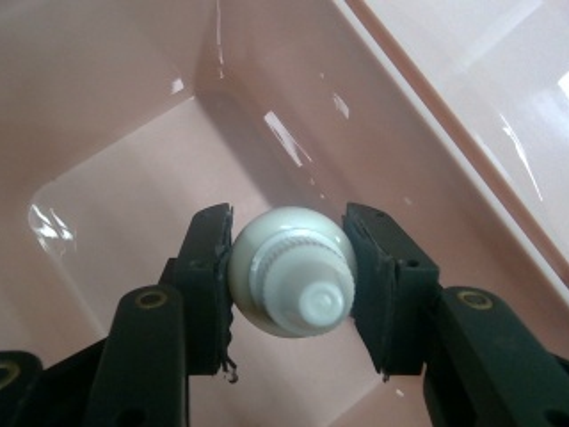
[request] Now find how far the surface at (459, 63) is from the surface at (152, 121).
[reply] Approximately 0.214m
[request] At which pixel can you see a small white bottle, and how far away, in metres?
[reply] (288, 274), 0.075m
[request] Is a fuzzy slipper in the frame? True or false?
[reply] False
